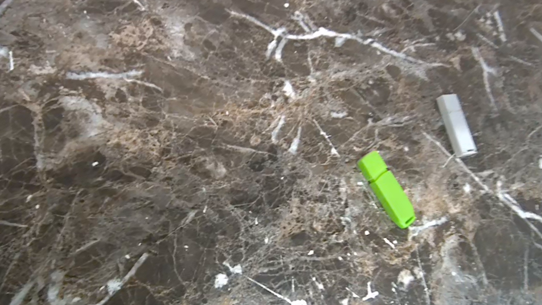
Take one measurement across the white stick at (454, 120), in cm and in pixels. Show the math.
Real size ~ 5.7 cm
Opposite edges: (445, 94), (467, 156)
Size in the image = sqrt((467 - 445)**2 + (156 - 94)**2) = 66 px
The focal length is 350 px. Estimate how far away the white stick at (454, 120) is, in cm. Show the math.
Depth = focal length * real size / size in the image = 350 * 5.7 / 66 = 30.2 cm
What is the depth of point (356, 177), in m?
0.275
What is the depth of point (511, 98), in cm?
36.3
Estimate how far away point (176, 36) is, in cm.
25.8
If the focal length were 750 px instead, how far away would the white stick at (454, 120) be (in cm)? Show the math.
Depth = focal length * real size / size in the image = 750 * 5.7 / 66 = 64.8 cm
